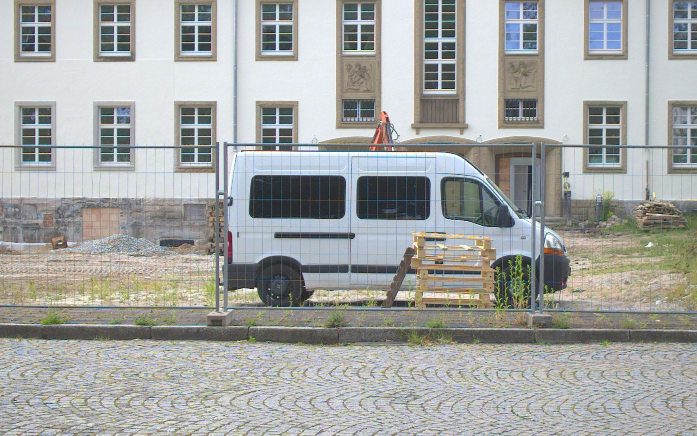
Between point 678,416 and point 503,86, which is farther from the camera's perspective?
point 503,86

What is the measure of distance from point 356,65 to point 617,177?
33.1 ft

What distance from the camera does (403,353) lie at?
1364cm

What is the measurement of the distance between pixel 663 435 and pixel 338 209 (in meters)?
12.4

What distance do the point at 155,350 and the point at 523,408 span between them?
484 centimetres

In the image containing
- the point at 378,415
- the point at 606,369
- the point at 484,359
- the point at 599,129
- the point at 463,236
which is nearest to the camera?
the point at 378,415

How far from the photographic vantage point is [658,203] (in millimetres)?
43179

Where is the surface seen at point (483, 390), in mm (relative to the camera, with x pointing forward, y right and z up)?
(10630, 1046, -1328)

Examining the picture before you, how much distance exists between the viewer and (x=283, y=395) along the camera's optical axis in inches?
401

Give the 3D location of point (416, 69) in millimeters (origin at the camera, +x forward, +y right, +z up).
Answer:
(49026, 2448, 5264)

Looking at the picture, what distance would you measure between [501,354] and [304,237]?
25.4 feet

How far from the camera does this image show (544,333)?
1470 centimetres

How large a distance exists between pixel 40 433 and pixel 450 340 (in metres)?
6.86

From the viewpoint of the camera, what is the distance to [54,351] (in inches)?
523

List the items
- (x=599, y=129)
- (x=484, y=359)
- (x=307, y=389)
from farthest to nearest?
(x=599, y=129), (x=484, y=359), (x=307, y=389)

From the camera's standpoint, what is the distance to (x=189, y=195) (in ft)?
163

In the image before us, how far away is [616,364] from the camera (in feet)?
40.5

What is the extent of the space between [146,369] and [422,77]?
38.0 metres

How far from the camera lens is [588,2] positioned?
48.4 metres

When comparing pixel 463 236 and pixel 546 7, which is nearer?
pixel 463 236

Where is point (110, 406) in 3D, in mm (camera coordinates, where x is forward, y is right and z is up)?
(9626, -1671, -1314)

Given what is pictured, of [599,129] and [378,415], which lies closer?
[378,415]

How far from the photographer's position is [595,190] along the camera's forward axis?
48586 mm
